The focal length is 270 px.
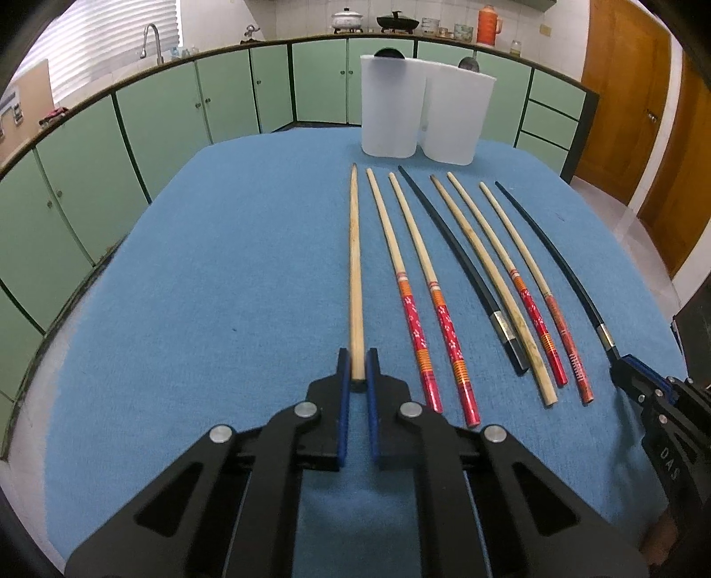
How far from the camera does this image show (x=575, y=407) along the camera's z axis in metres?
0.11

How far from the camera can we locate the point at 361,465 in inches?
4.03

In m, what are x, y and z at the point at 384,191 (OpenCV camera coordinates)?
(0.025, -0.093, 0.241)

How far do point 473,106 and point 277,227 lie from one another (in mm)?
244

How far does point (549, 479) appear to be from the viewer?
1.61 inches

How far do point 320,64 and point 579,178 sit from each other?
2.29 metres

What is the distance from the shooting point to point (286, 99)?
1.67 meters

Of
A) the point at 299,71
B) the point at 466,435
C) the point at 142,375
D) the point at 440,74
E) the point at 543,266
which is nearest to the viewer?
the point at 466,435

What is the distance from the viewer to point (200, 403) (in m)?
0.12

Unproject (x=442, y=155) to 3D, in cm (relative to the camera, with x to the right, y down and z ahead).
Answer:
(10.2, -16.3, 28.6)

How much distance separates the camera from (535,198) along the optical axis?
257 millimetres

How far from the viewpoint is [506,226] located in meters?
0.21

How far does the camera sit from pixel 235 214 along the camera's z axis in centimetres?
22.2

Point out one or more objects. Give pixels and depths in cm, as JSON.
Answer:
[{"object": "white holder", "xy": [418, 111], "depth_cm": 24.8}, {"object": "plain wooden chopstick", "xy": [356, 266], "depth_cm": 17.0}, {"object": "blue cloth", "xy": [222, 266], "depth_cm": 17.9}]

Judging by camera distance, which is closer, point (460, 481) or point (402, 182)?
point (460, 481)

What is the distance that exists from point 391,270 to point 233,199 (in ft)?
0.57

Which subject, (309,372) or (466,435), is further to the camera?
(309,372)

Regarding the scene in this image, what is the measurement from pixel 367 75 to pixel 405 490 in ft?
1.08
